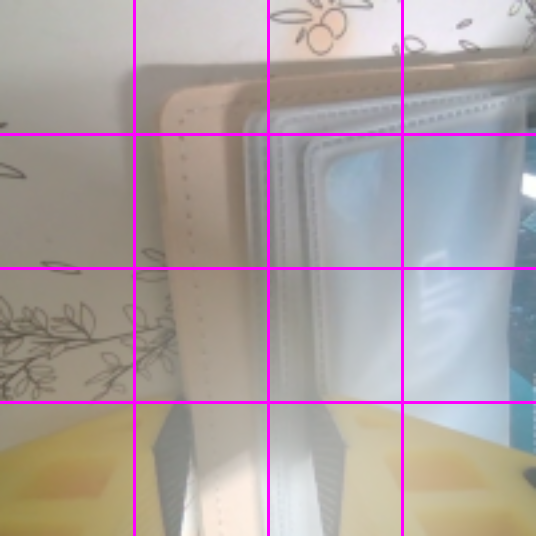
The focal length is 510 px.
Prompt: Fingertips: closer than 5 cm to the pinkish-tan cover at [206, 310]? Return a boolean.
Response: true

